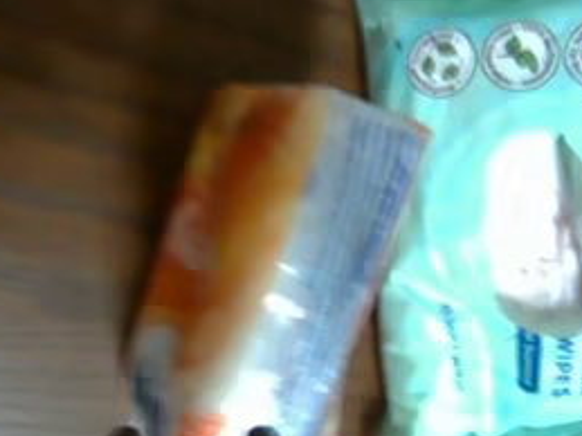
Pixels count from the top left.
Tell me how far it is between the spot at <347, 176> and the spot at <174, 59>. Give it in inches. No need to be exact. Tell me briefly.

About 2 inches, straight-line.

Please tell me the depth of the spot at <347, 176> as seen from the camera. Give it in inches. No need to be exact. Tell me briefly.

About 5 inches from the camera.

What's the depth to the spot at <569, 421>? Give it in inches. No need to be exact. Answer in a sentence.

That's 7 inches.

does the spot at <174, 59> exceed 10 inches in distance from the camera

no

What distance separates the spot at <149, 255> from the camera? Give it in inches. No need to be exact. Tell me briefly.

Close to 6 inches.

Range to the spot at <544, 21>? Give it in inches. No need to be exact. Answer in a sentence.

That's 6 inches.

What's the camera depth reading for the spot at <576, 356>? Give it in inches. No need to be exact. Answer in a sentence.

I'd say 6 inches.

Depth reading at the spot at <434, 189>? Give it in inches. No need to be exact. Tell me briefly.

Estimated at 6 inches.

